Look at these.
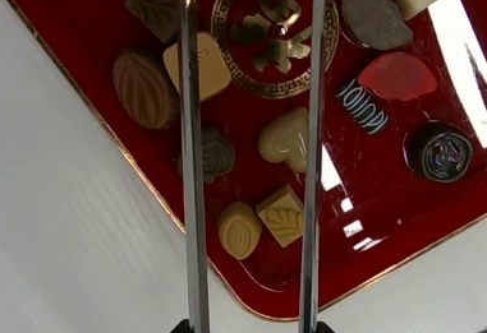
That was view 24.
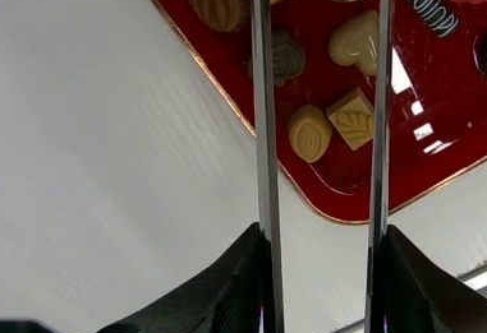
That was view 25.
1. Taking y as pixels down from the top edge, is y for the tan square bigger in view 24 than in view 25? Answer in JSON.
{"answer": "yes"}
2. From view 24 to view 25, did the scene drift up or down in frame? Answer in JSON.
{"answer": "up"}
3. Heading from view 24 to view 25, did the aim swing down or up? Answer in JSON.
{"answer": "down"}
